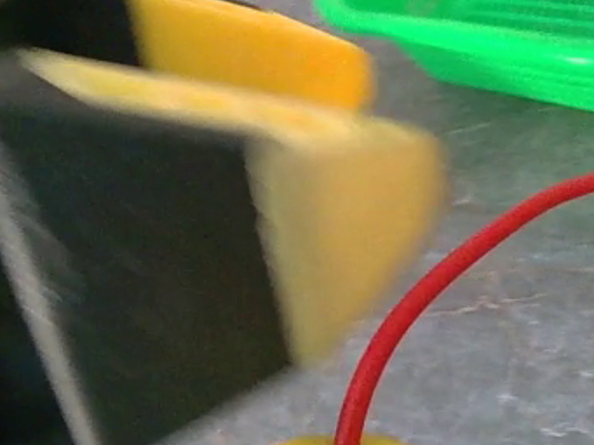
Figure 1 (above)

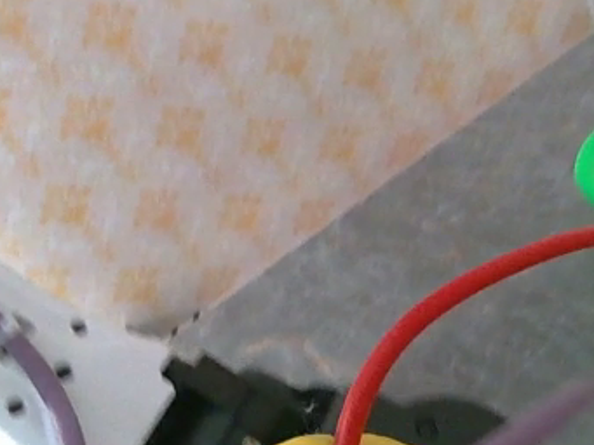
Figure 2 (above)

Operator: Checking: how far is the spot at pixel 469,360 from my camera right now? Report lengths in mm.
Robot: About 506 millimetres.
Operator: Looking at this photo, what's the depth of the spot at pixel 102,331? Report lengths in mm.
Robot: It's 259 millimetres away.
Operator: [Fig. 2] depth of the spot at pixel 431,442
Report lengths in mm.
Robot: It's 189 millimetres away.
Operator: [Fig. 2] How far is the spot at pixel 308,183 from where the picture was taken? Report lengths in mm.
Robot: I'd estimate 812 millimetres.
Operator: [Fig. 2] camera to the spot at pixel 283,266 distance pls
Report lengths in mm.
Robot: Around 729 millimetres.
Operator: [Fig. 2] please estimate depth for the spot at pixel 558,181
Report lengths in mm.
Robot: About 605 millimetres.
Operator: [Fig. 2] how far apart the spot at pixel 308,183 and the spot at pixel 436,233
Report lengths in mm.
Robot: roughly 217 millimetres
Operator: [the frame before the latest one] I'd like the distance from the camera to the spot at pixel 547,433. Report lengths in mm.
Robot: 300 millimetres, roughly.
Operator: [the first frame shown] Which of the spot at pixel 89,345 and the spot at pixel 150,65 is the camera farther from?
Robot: The spot at pixel 150,65 is farther.
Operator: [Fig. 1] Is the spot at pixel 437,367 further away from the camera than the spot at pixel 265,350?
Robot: yep
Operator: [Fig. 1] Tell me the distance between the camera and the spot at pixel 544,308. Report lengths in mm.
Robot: Its depth is about 330 millimetres.
